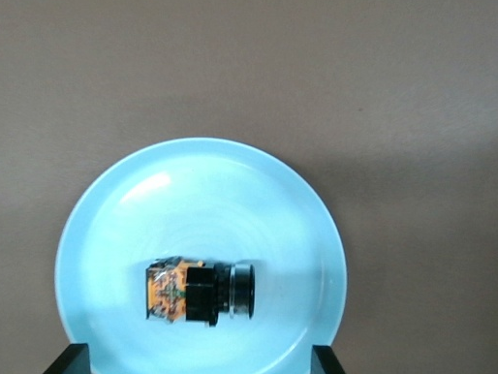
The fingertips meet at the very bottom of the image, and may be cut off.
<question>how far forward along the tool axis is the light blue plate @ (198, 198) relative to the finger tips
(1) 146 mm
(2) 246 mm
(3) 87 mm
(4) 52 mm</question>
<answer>3</answer>
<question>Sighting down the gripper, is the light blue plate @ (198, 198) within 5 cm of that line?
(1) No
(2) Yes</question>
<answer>1</answer>
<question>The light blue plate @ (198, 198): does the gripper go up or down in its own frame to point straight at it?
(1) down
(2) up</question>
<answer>2</answer>
